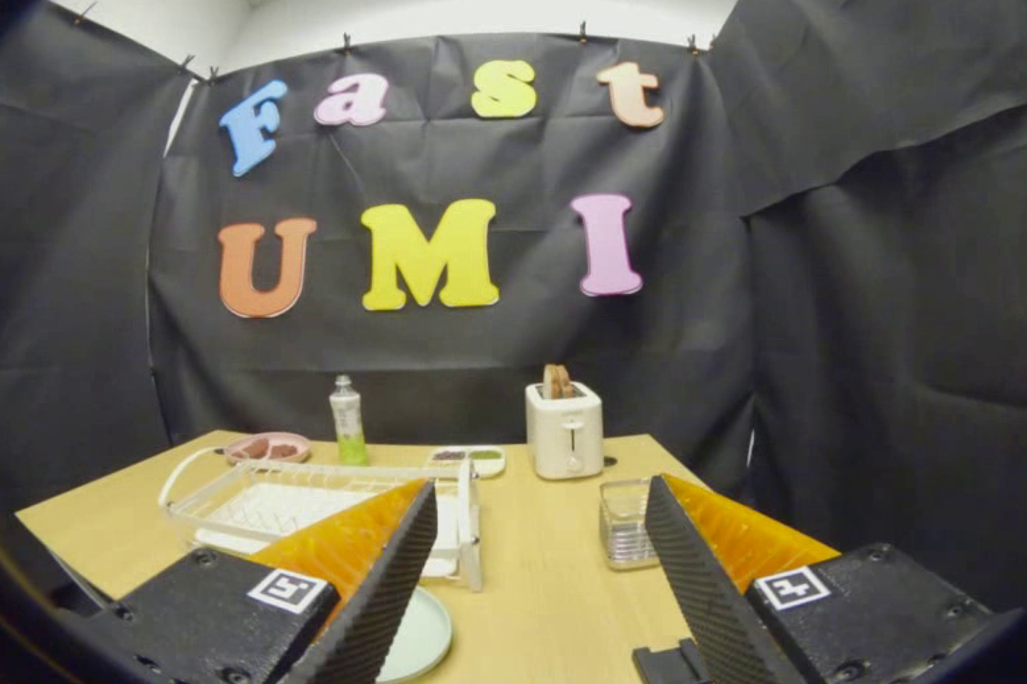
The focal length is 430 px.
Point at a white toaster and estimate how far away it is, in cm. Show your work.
Position in the image: (564, 430)
Edges: (527, 432), (601, 429)
Apparent size = √((601 − 527)² + (432 − 429)²) = 74 px
Actual size ≈ 13.1 cm
Distance from the camera = focal length × actual size ÷ apparent size = 430 × 13.1 ÷ 74 = 76.1 cm
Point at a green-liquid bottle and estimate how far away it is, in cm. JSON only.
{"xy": [346, 421], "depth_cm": 75.0}
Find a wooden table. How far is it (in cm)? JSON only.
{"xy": [547, 625], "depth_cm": 30.6}
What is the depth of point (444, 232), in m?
1.08
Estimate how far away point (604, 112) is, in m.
1.17
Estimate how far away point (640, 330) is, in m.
1.16
